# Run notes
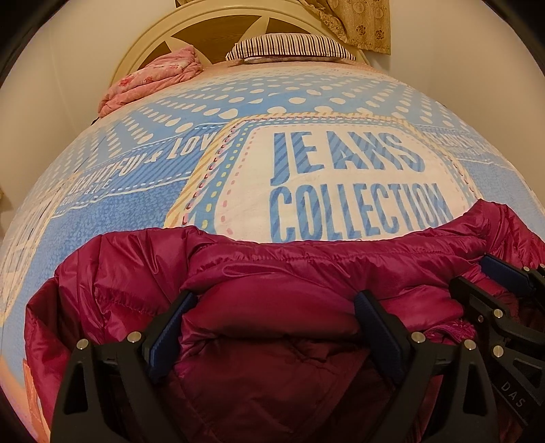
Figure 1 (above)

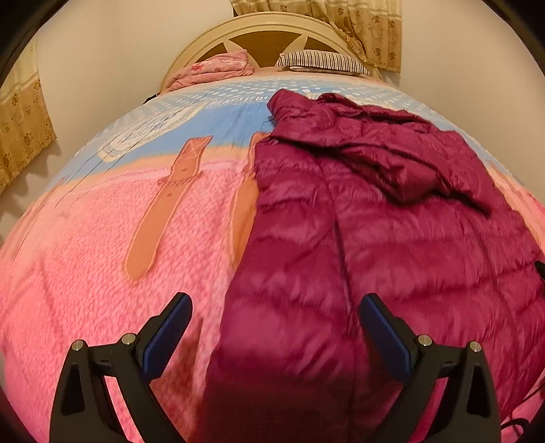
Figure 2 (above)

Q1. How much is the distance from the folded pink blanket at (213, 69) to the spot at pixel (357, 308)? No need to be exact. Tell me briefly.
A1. ~1379 millimetres

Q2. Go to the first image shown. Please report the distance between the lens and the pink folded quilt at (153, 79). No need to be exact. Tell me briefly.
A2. 625 millimetres from the camera.

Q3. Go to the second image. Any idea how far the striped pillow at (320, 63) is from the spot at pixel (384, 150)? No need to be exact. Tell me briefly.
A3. Around 1302 millimetres.

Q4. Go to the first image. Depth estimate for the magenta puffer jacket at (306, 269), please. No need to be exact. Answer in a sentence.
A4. Its depth is about 97 millimetres.

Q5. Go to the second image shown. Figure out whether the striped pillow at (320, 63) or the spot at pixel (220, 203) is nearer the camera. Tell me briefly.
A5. Looks like the spot at pixel (220, 203).

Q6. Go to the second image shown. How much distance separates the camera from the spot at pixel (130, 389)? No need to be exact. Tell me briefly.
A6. About 38 millimetres.

